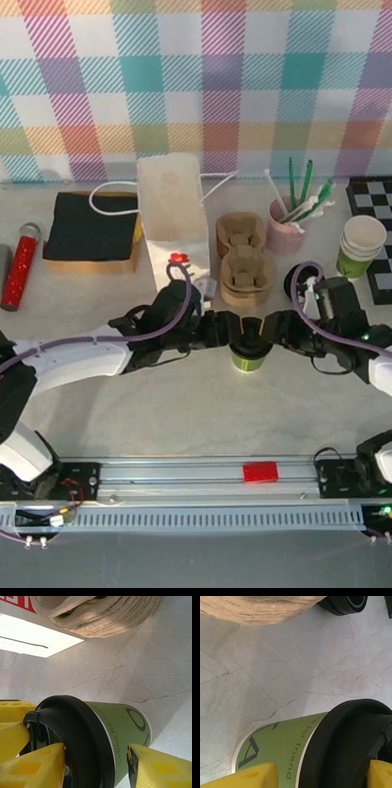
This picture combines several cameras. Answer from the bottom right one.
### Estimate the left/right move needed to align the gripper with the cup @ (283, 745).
It comes to 21mm left.

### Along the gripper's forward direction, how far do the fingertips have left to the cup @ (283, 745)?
30mm ahead.

